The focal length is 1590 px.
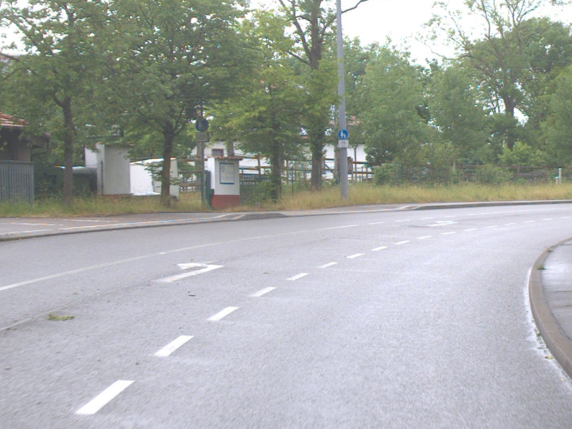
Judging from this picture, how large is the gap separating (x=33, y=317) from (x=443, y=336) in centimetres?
392

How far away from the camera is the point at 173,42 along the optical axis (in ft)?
152

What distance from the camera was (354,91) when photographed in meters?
63.2

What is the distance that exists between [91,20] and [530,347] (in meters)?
28.5

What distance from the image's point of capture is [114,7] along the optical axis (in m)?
40.6

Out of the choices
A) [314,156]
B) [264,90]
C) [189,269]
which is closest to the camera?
[189,269]

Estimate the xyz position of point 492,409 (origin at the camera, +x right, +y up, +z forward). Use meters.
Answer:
(1.33, -1.25, 10.24)

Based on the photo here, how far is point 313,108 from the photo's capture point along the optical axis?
59439 mm

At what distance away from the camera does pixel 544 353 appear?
13644 mm

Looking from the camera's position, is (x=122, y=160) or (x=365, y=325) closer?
(x=365, y=325)

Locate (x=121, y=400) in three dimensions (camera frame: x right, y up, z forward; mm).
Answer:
(-1080, -1213, 10476)

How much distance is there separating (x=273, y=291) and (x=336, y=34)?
48.4 m

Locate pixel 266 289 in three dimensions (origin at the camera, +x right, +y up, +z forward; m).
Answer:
(-0.25, -0.91, 19.42)

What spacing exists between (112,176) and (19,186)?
6.12m

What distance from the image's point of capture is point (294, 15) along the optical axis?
194 ft

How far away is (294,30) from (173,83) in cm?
1746

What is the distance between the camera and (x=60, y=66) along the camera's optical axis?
130 ft

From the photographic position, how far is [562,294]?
1874cm

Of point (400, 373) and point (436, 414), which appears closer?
point (436, 414)

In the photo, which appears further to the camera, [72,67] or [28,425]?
[72,67]

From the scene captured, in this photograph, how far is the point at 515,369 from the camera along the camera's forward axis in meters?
12.4

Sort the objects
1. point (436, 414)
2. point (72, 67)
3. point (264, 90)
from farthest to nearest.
point (264, 90)
point (72, 67)
point (436, 414)

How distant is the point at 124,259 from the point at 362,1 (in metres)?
46.0
